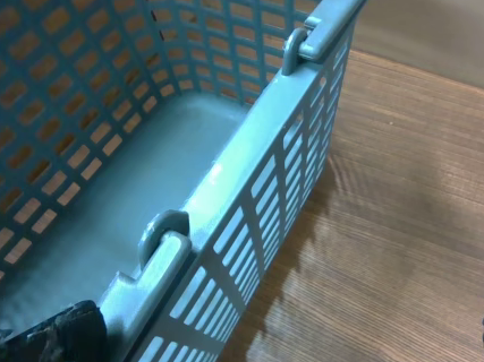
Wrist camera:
<question>What lateral offset do the fingertips have to make up to be aligned with the basket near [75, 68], in inches?</question>
<answer>left 8.6</answer>
<question>Is the basket still farther away than 7 inches along the line the tool tip is pointing?</question>
<answer>yes</answer>
